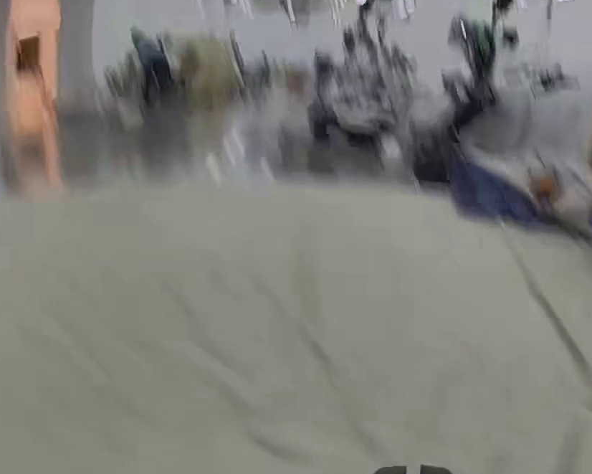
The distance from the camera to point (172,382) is 0.401 m.
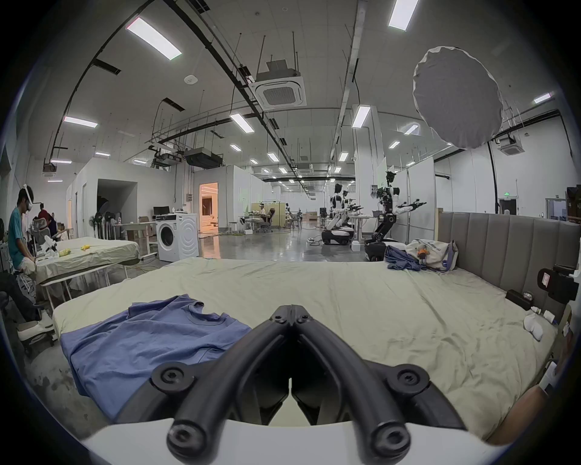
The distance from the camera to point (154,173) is 5.582 m.
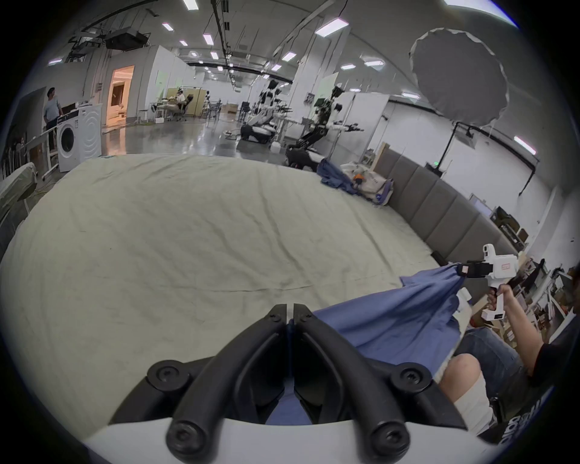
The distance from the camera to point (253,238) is 0.404 m.
